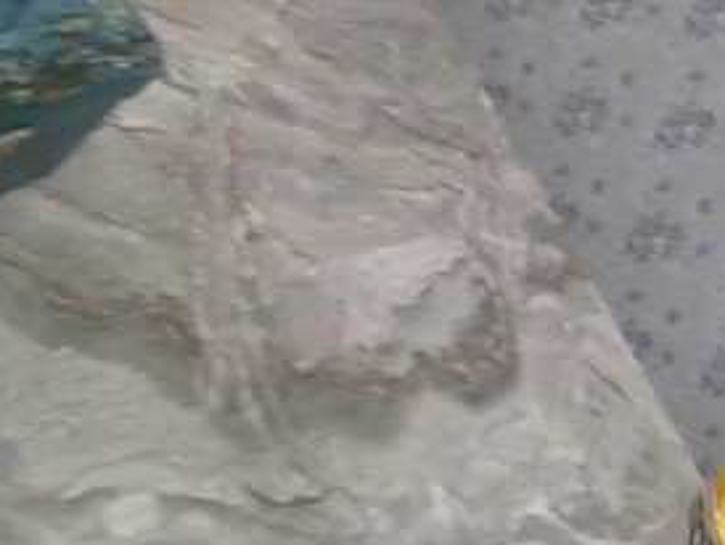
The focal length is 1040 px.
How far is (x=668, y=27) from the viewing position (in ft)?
2.521

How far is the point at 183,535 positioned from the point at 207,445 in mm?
40

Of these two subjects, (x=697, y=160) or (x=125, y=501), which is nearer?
(x=125, y=501)

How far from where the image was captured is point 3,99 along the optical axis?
32.3 centimetres

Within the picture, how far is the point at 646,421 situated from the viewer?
2.259 ft

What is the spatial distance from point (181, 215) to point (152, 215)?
0.016m

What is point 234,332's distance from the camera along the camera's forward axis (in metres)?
0.456

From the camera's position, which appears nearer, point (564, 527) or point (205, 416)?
point (205, 416)

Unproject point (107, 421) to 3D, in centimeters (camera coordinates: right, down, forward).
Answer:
(-9.2, 5.4, 38.6)

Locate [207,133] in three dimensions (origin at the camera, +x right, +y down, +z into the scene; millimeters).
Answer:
(-76, -69, 516)

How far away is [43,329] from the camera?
0.386 m

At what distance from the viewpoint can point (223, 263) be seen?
18.68 inches

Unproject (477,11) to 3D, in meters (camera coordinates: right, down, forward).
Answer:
(0.098, -0.221, 0.866)

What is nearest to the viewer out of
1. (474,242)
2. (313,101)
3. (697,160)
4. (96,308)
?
(96,308)

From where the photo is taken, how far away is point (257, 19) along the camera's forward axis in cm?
60.6

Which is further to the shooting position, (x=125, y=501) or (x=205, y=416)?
(x=205, y=416)

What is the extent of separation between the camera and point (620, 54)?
0.793 m

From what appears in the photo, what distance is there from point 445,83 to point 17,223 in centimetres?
40.6

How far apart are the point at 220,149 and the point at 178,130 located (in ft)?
0.083

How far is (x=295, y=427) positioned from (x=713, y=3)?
0.490 metres

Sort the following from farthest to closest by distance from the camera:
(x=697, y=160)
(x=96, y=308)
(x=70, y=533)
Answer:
1. (x=697, y=160)
2. (x=96, y=308)
3. (x=70, y=533)

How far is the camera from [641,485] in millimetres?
640

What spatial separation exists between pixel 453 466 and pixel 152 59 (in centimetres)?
25.1
